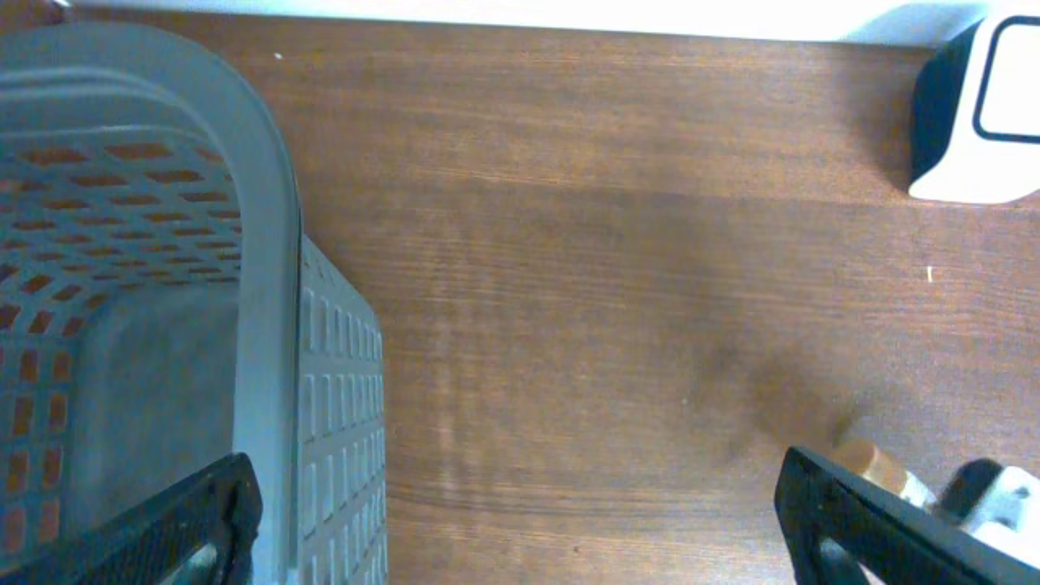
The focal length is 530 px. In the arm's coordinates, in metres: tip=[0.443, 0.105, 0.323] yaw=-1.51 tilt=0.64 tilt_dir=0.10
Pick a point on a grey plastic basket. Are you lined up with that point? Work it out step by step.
Grey plastic basket: at (192, 340)
Going straight down, the gripper lands at: (530, 413)
Offset right in the picture: about -0.278 m
Offset up in the picture: about 0.055 m
Picture right, in the arm's axes = (cos(yaw), sin(yaw)) = (cos(-1.51), sin(-1.51)) = (0.061, -0.998)
Picture up, in the arm's axes = (-sin(yaw), cos(yaw)) = (0.998, 0.061)
Move = offset right * picture right + offset up * picture up = -0.278 * (0.061, -0.998) + 0.055 * (0.998, 0.061) = (0.038, 0.281) m
Target = tip + move = (0.443, 0.105) + (0.038, 0.281) = (0.481, 0.386) m
Length of the move = sqrt(0.038^2 + 0.281^2) = 0.284 m
Lined up (within 0.02 m)? 0.284 >= 0.02, so no
